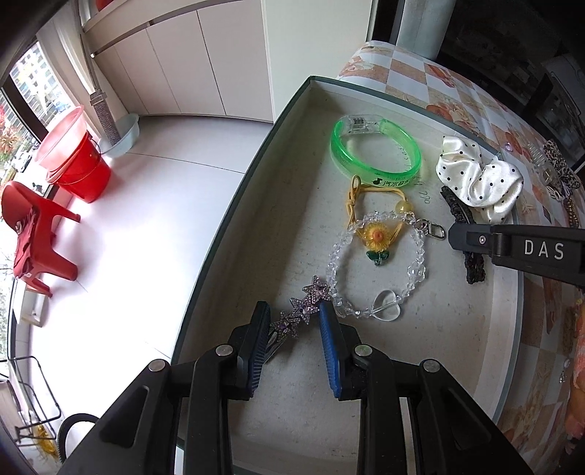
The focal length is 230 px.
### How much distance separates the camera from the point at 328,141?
Around 0.170 m.

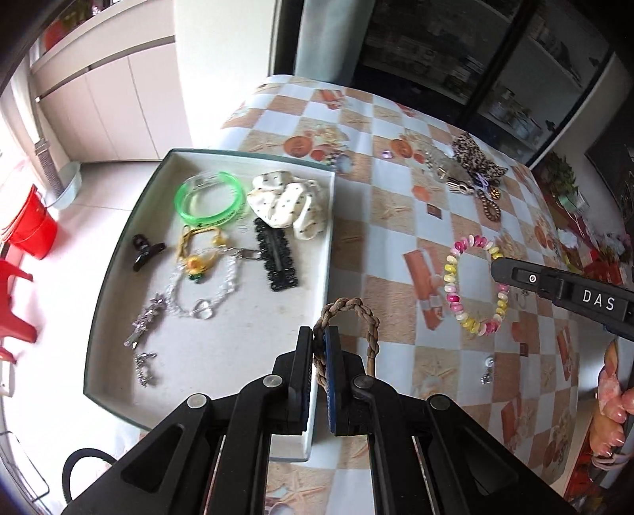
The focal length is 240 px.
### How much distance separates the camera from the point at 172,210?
Around 0.236 m.

